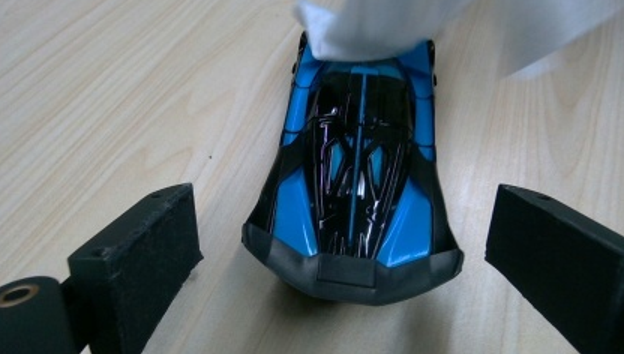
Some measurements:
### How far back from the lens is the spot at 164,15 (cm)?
21.5

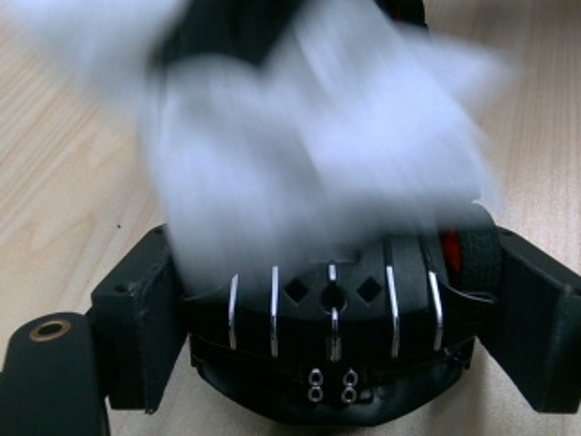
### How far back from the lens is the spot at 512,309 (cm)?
7.0

